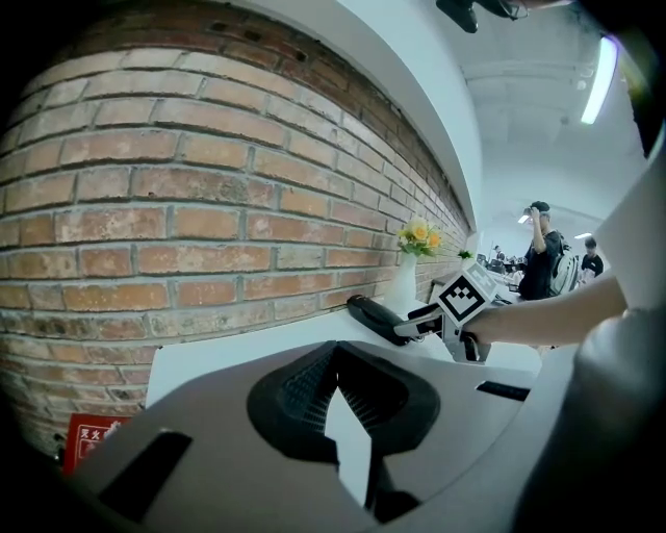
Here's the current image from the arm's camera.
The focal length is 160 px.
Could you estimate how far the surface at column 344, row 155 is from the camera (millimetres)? 330 mm
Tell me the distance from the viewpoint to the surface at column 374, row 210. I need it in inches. 17.5 in
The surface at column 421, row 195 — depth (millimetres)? 630 mm
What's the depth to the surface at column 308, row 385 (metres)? 0.072 m
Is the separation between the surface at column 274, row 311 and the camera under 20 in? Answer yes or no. yes
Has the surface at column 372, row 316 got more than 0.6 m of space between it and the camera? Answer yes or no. no
